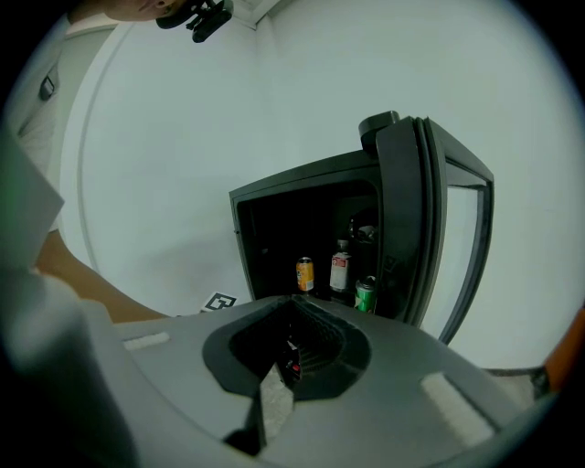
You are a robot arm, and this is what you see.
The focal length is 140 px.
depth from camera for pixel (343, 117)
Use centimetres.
about 46.0 cm
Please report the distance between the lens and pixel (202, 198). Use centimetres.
about 51.6 cm
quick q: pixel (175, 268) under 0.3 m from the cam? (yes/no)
no
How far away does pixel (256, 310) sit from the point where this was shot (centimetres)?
about 7.6 cm
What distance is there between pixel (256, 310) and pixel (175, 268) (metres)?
about 0.597 m
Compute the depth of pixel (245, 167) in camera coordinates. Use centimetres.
about 64.3 cm
